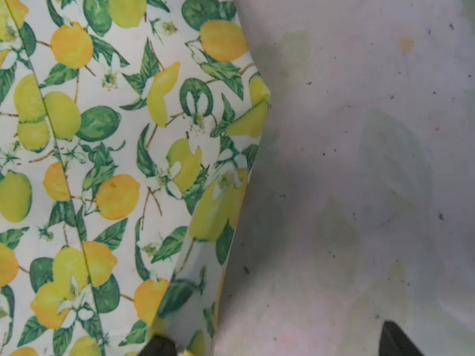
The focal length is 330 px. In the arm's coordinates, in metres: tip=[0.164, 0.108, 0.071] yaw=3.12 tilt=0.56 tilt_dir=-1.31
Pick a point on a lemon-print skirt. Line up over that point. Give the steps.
Lemon-print skirt: pixel (32, 93)
Where the gripper would land: (292, 269)
Offset right in the image ≈ -0.134 m
Offset up in the image ≈ 0.080 m
Image right, in the arm's axes = (cos(yaw), sin(yaw)) = (cos(3.12), sin(3.12)) = (-1.000, 0.022)
Image up, in the arm's axes = (-sin(yaw), cos(yaw)) = (-0.022, -1.000)
Move = offset right · image right + offset up · image up = -0.134 · (-1.000, 0.022) + 0.080 · (-0.022, -1.000) = (0.132, -0.083) m
Target = tip + move = (0.164, 0.108) + (0.132, -0.083) = (0.296, 0.025) m
Length of the move = √(0.132² + (-0.083)²) = 0.156 m
Lined up before moving (within 0.02 m)? 0.156 ≥ 0.02, so no
